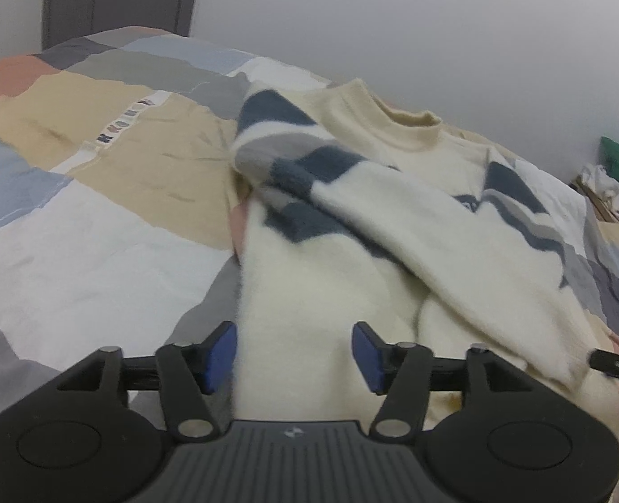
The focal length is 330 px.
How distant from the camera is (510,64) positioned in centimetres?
98.6

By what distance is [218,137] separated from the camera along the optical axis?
441 mm

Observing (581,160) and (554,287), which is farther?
(581,160)

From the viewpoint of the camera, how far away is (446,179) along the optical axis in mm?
515

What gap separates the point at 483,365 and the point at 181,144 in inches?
16.48

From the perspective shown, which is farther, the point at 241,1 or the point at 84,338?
the point at 241,1

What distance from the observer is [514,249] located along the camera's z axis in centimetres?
38.1

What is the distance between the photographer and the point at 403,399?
74 millimetres

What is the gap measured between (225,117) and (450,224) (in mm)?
359

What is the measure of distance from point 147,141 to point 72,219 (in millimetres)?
159

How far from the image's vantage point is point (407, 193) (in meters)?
0.340

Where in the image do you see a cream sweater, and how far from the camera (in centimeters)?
[340,256], 26.0 centimeters

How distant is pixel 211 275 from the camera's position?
283 millimetres

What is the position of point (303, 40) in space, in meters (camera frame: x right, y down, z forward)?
(-0.017, -0.813, 1.134)

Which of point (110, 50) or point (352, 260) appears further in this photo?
point (110, 50)

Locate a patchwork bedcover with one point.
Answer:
(71, 238)

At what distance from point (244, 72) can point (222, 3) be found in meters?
0.808

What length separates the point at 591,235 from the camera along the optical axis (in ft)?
1.930

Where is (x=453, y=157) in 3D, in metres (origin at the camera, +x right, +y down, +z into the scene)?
(0.269, -0.177, 0.585)
